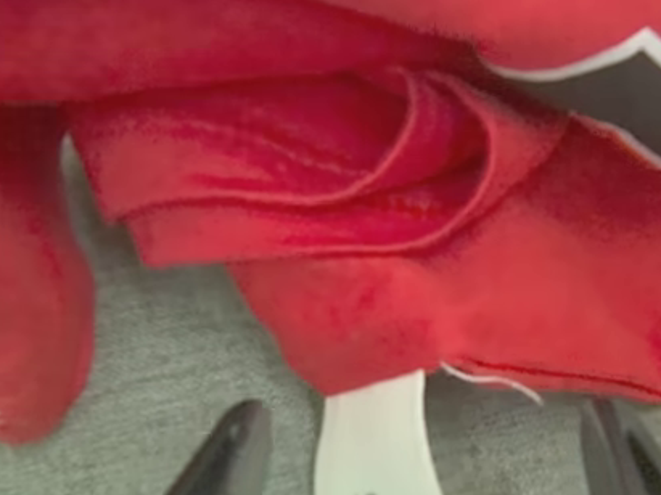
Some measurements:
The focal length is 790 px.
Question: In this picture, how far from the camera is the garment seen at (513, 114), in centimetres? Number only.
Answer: 11.0

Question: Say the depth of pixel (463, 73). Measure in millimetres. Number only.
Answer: 106

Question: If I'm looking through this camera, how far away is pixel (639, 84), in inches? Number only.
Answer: 4.3

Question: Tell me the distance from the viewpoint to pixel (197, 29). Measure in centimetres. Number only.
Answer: 9.5

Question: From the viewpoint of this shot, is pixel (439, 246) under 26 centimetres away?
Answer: Yes.

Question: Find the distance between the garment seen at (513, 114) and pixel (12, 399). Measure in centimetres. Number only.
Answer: 7.7

